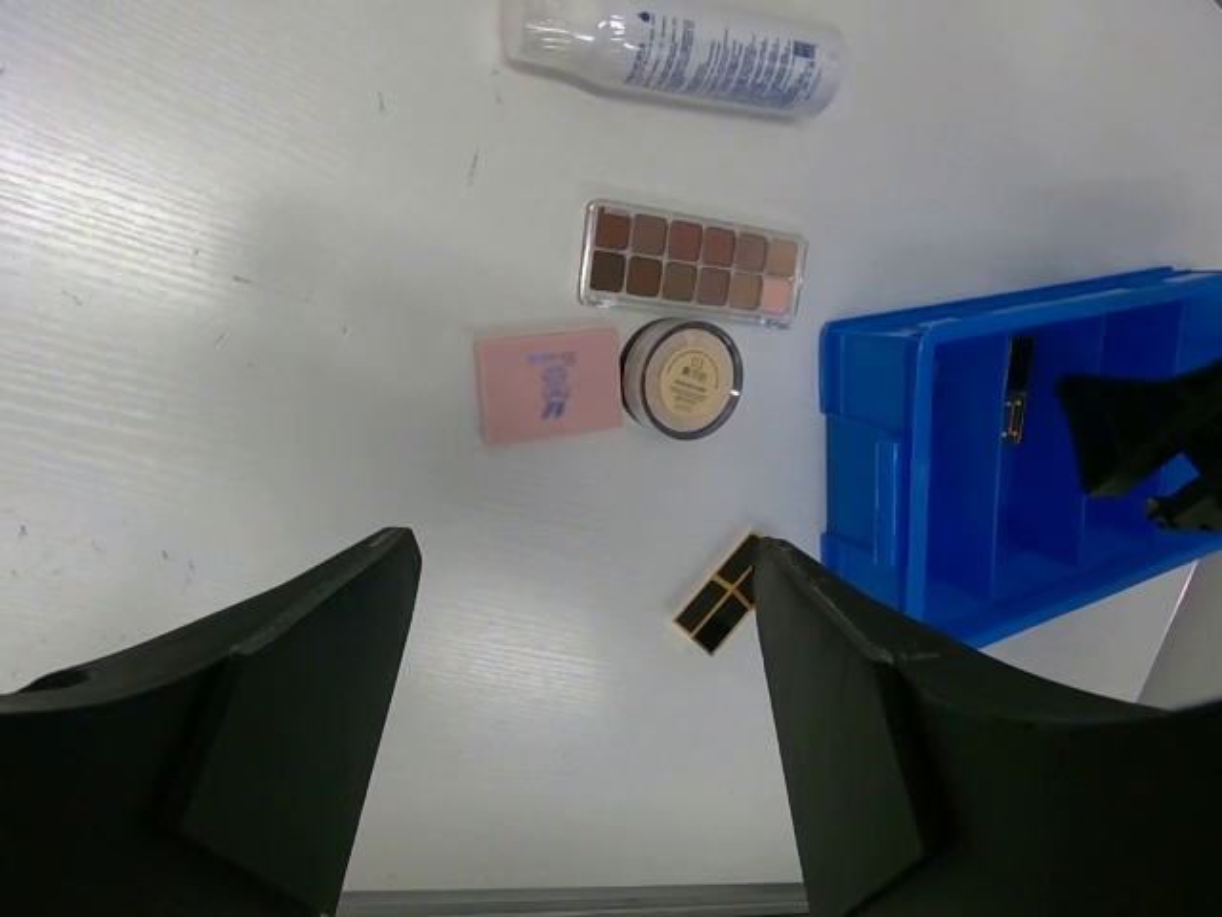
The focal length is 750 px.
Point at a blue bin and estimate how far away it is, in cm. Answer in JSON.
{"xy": [969, 530], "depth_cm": 47.9}
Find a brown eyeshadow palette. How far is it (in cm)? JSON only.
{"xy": [646, 258], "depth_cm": 38.3}
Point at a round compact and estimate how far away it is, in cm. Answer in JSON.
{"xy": [680, 363], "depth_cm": 38.2}
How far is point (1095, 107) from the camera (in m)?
0.49
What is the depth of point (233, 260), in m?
0.31
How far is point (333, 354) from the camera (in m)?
0.34
